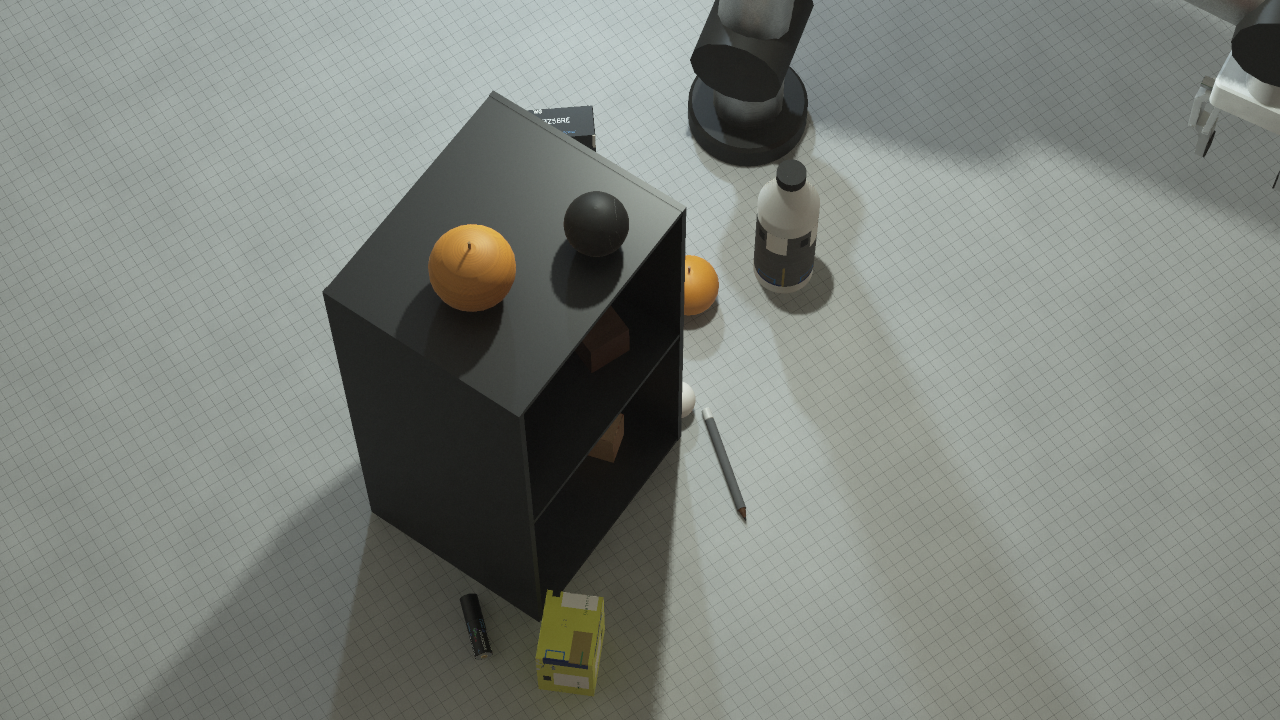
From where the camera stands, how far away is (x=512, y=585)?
8.990 ft

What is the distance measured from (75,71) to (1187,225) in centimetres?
122.3

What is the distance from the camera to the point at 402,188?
3.007 metres

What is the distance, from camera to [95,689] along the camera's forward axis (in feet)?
9.029

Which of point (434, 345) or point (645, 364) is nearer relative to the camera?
point (434, 345)

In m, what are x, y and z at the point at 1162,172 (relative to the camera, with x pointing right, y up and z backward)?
(0.564, 0.202, -3.012)

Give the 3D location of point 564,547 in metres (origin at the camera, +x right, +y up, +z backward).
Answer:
(-0.076, -0.189, -2.811)

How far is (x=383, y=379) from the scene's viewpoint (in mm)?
2494

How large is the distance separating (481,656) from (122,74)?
801 millimetres

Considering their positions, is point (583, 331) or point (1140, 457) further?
point (1140, 457)

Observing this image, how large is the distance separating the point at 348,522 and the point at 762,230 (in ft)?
1.693

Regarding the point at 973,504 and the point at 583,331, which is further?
the point at 973,504

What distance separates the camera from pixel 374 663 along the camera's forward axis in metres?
2.763

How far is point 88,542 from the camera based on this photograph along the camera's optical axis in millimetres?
2823

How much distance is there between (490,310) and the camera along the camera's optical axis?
7.886ft

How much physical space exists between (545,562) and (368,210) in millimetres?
455

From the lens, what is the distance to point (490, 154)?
2.474 metres
